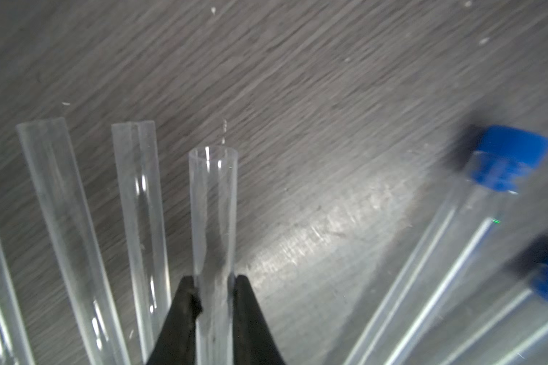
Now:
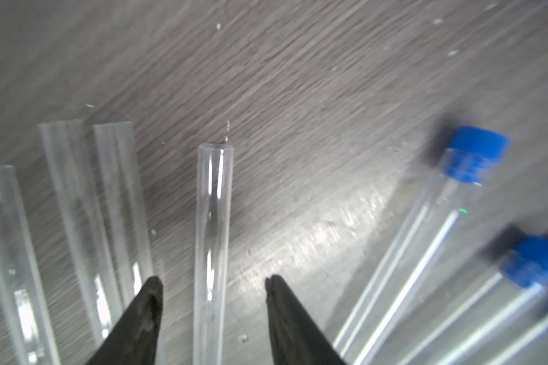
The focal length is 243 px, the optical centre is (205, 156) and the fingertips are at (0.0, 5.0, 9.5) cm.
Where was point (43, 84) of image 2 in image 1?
[10, 79]
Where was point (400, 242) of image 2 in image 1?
[420, 255]
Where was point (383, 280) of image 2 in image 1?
[399, 297]
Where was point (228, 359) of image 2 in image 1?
out of view
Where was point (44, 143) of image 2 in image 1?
[22, 145]
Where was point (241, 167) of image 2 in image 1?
[241, 172]
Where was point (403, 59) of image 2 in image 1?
[426, 49]
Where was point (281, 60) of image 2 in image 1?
[286, 50]
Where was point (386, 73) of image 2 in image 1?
[407, 65]
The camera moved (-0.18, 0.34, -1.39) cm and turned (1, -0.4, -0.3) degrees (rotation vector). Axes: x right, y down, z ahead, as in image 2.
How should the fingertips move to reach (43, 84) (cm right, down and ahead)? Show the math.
In image 1: (10, 79)
Lens distortion: small
Without the rotation = (10, 79) rotated by (-1, 0.4, 0.3) degrees = (14, 83)
Disparity in x = 14 - 43 = -29 px
Pixels from centre = 14 - 205 = -191 px
Depth = (focal length * move right - pixels from centre * move ahead) / disparity = (243 * (-0.18) - (-191) * (-1.39)) / (-29) = (-43.74 - 265.49) / (-29) = -309.23 / (-29) = 10.7 cm
Right of the camera: about -7.2 cm
Down from the camera: about -3.0 cm
From the fingertips = (right, down, depth) - fingertips = (-7.2, -3.0, 10.7) - (0.0, 5.0, 9.5) = (-7.2, -8.0, 1.2) cm
Between the fingers? no
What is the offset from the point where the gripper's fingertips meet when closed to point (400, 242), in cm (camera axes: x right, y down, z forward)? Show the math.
In image 1: (420, 255)
Lens distortion: small
Without the rotation = (420, 255) rotated by (-1, 0.4, 0.3) degrees = (424, 262)
Disparity in x = 424 - 400 = 24 px
Pixels from centre = 424 - 205 = 219 px
Depth = (focal length * move right - pixels from centre * move ahead) / disparity = (243 * (-0.18) - 219 * (-1.39)) / 24 = (-43.74 - (-304.41)) / 24 = 260.67 / 24 = 10.9 cm
Right of the camera: about 8.8 cm
Down from the camera: about 3.6 cm
From the fingertips = (right, down, depth) - fingertips = (8.8, 3.6, 10.9) - (0.0, 5.0, 9.5) = (8.8, -1.4, 1.4) cm
Between the fingers? no
